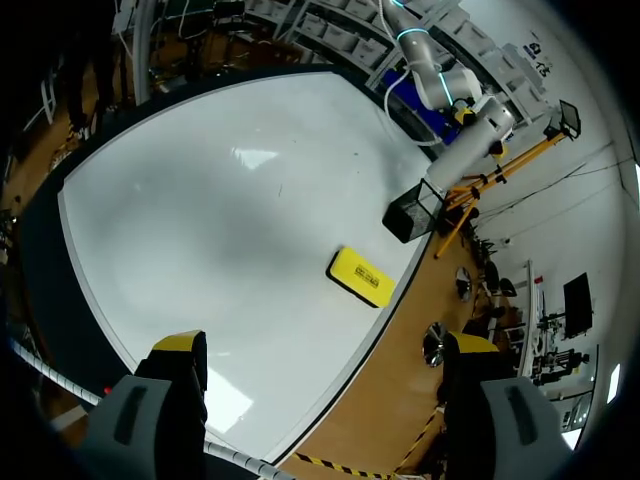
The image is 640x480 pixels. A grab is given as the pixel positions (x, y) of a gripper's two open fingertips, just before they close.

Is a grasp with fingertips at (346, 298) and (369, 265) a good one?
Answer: Yes

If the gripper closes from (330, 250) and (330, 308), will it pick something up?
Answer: No

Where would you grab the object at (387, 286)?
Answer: [[332, 294], [355, 248]]

